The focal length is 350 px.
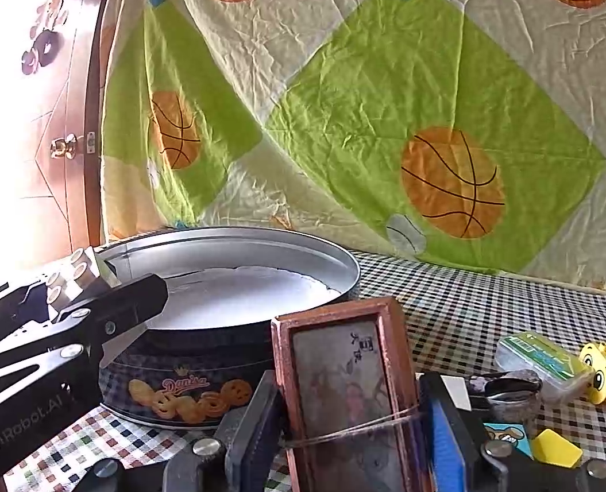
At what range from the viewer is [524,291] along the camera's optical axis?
1.362 ft

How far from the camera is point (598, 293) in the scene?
395mm

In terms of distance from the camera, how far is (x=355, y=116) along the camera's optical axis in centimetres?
49.8

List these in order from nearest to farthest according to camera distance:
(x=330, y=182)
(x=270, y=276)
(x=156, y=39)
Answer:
(x=270, y=276) → (x=330, y=182) → (x=156, y=39)

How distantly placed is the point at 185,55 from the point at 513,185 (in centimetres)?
63.2

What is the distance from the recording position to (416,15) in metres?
0.419

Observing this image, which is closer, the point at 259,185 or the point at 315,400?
the point at 315,400

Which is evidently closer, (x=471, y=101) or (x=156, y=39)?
(x=471, y=101)

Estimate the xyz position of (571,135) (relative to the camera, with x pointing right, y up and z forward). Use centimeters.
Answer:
(36.1, 16.8, 36.7)

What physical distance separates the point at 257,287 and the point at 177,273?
0.108 meters

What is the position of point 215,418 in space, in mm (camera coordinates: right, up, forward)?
(-56, -101, 189)

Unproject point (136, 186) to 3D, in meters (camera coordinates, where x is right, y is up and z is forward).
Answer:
(-0.383, 0.143, 0.743)

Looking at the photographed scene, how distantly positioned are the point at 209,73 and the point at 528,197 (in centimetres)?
58.7

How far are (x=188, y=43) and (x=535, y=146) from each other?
64.4 centimetres

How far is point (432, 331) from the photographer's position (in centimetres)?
31.6

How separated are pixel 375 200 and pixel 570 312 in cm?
32.8

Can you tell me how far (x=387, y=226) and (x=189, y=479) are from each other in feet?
1.683

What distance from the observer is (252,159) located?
60.8 centimetres

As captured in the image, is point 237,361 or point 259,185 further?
point 259,185

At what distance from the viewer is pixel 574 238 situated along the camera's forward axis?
402mm

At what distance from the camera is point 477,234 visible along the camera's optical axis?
47.2 cm

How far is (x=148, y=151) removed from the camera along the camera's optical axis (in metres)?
0.686

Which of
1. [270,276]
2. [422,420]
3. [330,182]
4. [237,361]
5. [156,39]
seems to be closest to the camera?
[422,420]
